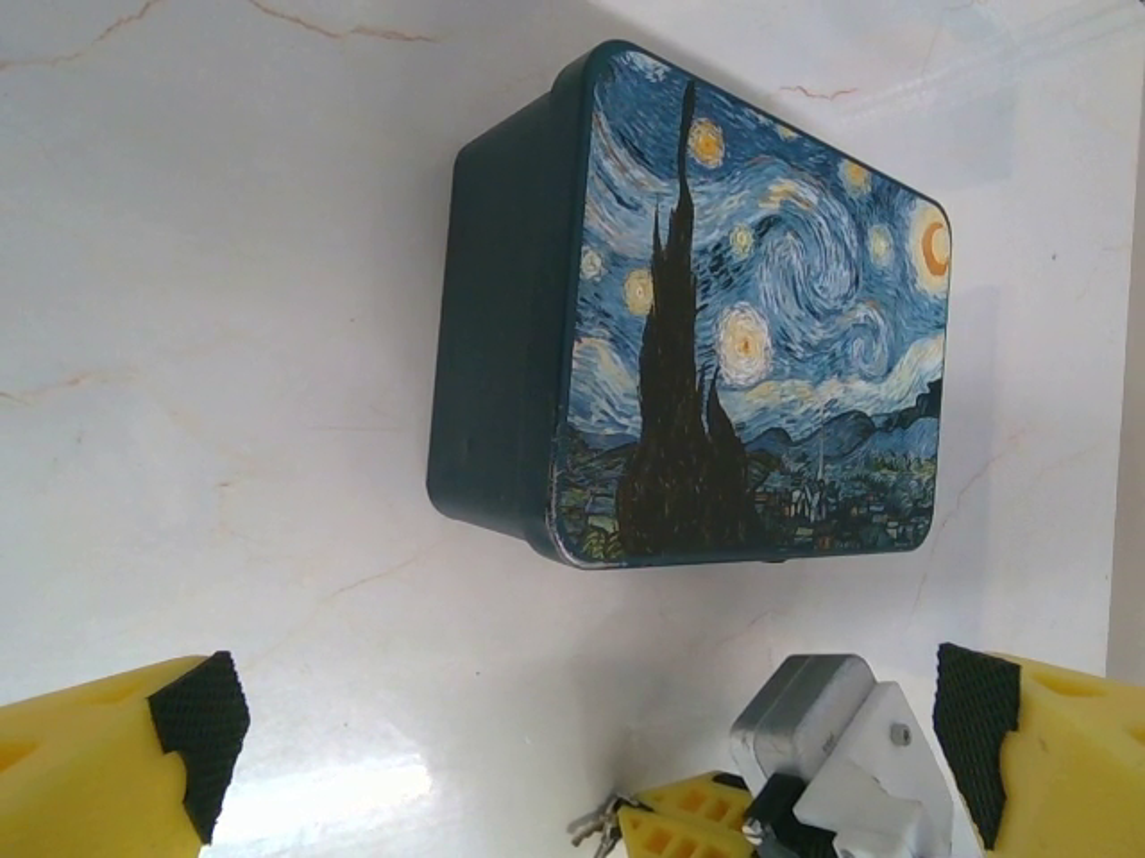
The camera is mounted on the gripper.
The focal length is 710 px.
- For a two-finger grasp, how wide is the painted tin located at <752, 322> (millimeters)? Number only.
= 126
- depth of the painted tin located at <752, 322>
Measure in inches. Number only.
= 7.8
